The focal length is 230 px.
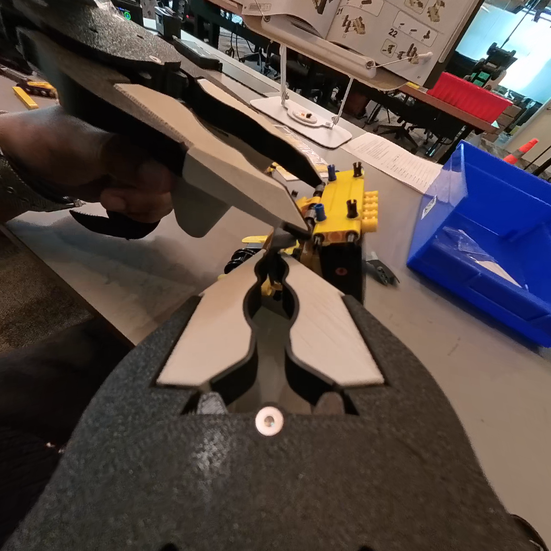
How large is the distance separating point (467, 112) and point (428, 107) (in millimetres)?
212

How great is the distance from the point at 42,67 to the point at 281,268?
12.7 cm

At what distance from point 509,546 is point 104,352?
0.351 m

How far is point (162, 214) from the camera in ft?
0.568

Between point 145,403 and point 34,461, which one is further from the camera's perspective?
point 34,461

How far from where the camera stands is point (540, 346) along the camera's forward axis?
280mm

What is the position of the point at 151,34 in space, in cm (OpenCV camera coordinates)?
(-7.3, -14.3, 13.7)

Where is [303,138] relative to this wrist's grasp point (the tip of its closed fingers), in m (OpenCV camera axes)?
(0.058, -0.276, 0.336)

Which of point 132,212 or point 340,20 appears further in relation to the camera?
point 340,20

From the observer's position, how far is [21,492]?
15.9 centimetres

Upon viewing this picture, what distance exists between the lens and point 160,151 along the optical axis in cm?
9.8

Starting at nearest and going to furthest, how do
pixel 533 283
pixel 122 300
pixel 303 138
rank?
pixel 122 300 → pixel 533 283 → pixel 303 138

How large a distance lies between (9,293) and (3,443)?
97.9cm

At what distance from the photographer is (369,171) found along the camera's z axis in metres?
0.477

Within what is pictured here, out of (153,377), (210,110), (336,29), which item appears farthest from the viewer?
(336,29)

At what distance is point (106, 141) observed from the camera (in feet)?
0.397

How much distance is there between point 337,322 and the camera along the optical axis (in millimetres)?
84

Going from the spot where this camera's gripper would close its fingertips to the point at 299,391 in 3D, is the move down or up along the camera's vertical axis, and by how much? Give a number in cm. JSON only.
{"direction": "down", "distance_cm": 5.3}

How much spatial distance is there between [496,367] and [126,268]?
0.372 metres

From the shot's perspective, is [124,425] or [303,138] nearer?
[124,425]

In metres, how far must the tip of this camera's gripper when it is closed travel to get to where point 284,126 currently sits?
0.457

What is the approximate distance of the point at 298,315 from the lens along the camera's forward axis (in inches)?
3.43

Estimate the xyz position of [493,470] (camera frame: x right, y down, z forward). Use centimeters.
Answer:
(16.4, 14.7, 17.5)

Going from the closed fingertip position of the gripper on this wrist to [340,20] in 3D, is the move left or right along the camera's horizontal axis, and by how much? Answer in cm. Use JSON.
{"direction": "right", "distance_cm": 10.4}

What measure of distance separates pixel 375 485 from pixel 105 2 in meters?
0.855

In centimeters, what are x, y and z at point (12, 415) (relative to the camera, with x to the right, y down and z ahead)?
(-24.4, 13.0, 21.4)

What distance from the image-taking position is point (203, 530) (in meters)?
0.038
